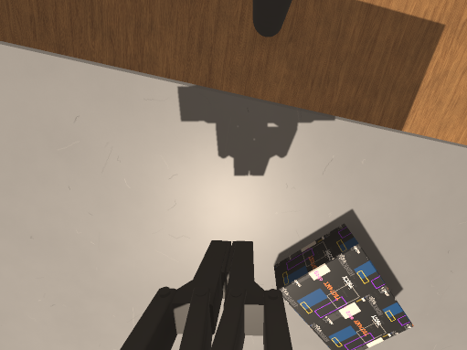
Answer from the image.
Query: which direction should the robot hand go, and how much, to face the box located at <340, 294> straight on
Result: 8.5 centimetres to the right, 7.4 centimetres down
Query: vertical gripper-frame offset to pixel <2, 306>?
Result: 11.4 centimetres down
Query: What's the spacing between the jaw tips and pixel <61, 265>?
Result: 19.8 centimetres
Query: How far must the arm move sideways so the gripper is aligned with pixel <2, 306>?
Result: 25.0 centimetres to the left
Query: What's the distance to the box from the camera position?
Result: 20.9 centimetres
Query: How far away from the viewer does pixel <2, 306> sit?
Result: 24.7 centimetres
